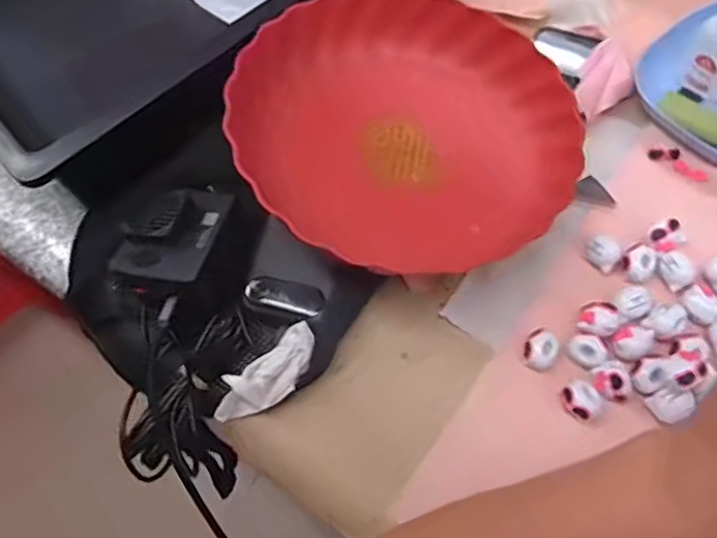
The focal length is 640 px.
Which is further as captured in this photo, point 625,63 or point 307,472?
point 625,63

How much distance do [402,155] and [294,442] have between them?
22.2 cm

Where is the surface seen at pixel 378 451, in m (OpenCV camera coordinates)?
(0.013, 0.119, 0.415)

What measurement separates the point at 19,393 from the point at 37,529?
0.252m

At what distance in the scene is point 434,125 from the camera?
0.491m

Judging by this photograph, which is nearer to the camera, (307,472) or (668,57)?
(307,472)

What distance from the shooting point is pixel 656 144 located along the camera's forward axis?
471mm

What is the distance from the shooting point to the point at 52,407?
126.3cm

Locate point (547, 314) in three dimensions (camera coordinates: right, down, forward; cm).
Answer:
(13.3, 3.2, 44.1)

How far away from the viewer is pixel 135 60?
0.581 metres

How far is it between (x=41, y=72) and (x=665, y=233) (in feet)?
1.732

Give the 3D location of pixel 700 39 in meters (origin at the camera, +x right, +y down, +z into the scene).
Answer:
(0.252, -0.168, 0.459)

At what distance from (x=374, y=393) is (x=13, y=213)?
35.9 centimetres

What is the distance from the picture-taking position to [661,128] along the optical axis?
474 mm

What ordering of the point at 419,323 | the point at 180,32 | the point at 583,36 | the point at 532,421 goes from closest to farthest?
1. the point at 532,421
2. the point at 419,323
3. the point at 583,36
4. the point at 180,32

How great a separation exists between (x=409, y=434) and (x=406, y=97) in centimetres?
25.4

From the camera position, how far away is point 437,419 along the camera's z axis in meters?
0.420

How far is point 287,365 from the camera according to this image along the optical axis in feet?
1.430

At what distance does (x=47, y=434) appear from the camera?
124.7cm

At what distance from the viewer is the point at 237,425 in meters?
0.445

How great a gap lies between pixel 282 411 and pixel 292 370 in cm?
2.8

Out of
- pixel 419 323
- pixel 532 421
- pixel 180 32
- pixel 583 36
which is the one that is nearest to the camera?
pixel 532 421
